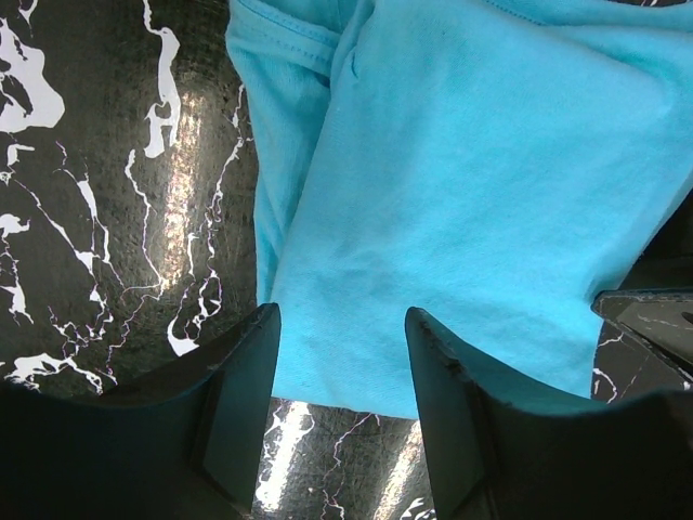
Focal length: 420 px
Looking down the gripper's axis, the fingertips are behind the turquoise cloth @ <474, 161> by 2.5 in.
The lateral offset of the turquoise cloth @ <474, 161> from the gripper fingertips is 2.1 in to the right.
